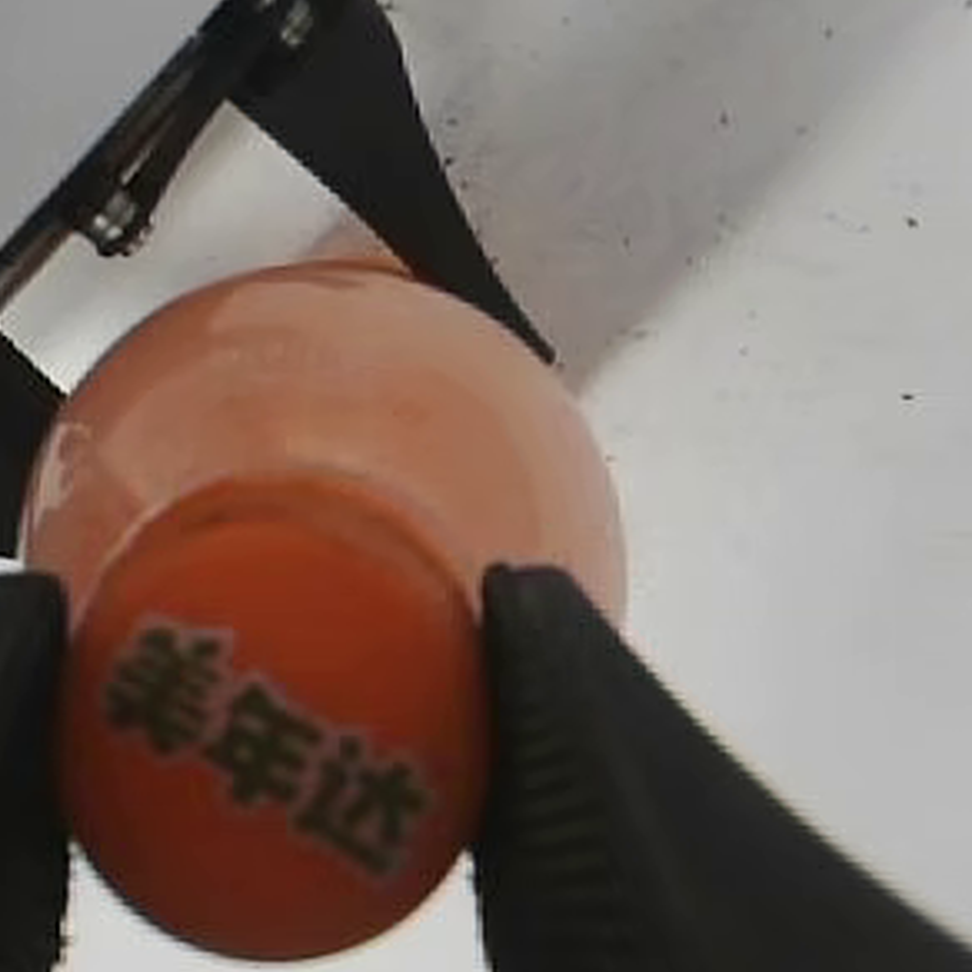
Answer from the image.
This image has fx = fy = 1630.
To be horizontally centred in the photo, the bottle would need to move right.
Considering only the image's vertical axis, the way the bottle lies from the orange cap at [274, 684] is up.
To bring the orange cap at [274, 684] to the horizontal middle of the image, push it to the right.
